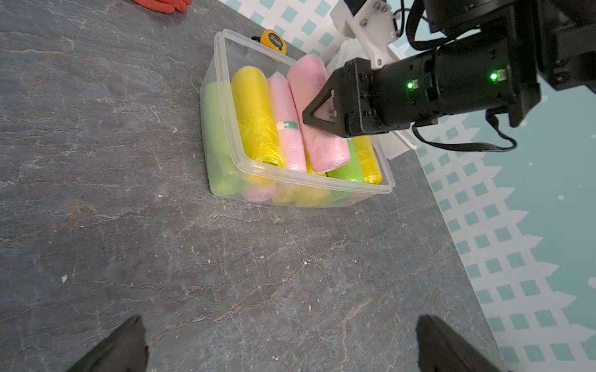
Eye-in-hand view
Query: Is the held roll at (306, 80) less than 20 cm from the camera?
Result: No.
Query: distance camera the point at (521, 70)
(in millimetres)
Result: 200 mm.
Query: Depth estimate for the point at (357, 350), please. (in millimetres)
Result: 380 mm.
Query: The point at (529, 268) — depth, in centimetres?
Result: 68.4 cm.
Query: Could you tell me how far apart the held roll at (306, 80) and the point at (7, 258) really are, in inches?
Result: 13.1 in.
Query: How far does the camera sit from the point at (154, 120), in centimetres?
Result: 32.6 cm.
